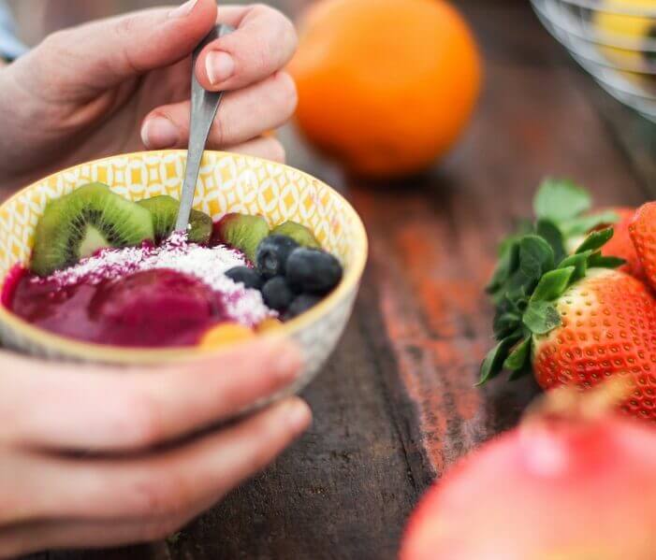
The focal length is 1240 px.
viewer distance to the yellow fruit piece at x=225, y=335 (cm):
36.9
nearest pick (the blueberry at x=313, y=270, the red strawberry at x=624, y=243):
blueberry
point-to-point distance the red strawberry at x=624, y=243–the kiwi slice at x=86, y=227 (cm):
20.8
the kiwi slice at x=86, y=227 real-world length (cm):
4.0
